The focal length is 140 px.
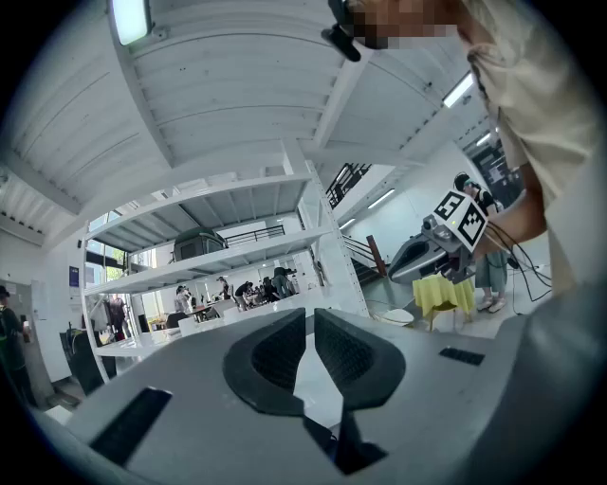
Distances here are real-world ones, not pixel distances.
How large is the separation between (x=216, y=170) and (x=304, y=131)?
122.9 centimetres

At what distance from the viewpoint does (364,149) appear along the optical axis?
208.7cm

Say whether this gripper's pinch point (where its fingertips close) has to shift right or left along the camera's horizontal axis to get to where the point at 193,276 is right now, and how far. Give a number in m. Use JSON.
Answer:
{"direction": "left", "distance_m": 0.964}

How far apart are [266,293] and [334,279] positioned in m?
3.89

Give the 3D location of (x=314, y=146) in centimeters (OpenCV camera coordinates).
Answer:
(10.9, -129.4, 174.7)

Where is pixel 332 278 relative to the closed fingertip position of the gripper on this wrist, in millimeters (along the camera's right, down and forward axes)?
(230, 288, 1167)

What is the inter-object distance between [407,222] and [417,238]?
4553mm

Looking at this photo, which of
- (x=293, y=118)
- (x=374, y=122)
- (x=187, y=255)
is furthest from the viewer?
(x=374, y=122)

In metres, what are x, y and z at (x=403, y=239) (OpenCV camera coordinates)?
(3.068, -0.053, 4.029)

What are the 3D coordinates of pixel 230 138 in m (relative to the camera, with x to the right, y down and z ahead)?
(-0.889, -1.207, 1.362)

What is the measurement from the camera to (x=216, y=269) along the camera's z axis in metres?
1.04

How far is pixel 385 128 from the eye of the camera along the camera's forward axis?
1739 mm

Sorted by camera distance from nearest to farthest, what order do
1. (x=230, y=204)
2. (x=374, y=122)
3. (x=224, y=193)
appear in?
1. (x=224, y=193)
2. (x=230, y=204)
3. (x=374, y=122)

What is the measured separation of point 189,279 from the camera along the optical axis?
41.32 inches

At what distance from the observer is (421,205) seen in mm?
3284

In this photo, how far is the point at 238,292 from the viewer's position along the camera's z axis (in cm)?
446.2

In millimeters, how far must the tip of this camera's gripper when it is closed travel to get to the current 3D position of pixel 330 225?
812

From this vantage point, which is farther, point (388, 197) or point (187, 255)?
point (388, 197)

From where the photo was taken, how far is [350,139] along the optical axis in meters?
1.90

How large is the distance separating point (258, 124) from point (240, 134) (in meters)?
0.25

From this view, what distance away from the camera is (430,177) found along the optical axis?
2.85 m

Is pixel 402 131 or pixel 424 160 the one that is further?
pixel 424 160

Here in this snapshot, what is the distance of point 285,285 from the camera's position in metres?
4.22

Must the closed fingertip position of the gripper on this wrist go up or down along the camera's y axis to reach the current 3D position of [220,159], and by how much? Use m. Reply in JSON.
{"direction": "up", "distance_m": 1.010}

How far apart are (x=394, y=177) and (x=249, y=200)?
411.9 cm

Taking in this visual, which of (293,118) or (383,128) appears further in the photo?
(383,128)

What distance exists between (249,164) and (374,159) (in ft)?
6.64
